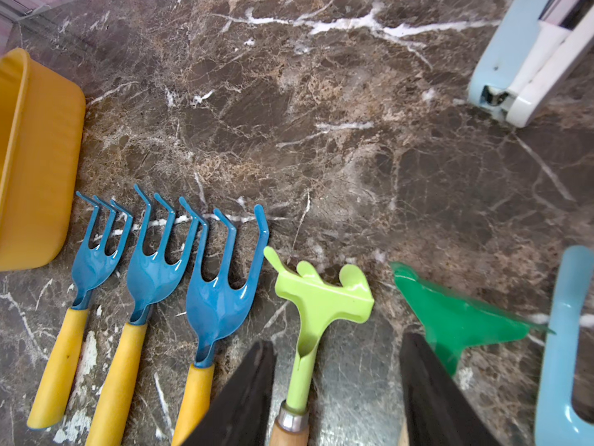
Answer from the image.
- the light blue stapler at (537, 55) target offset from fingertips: 0.101 metres right, 0.085 metres up, 0.099 metres forward.
